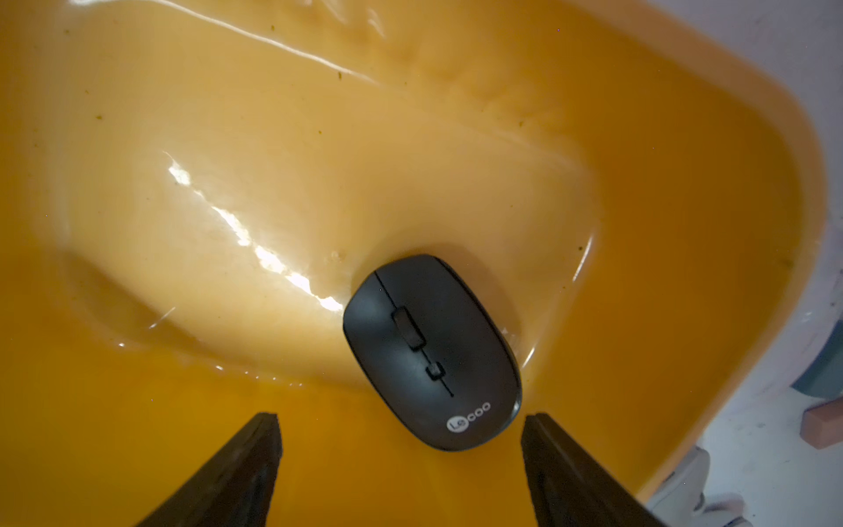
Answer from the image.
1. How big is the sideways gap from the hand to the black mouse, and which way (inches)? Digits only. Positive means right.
+0.2
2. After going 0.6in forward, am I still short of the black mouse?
yes
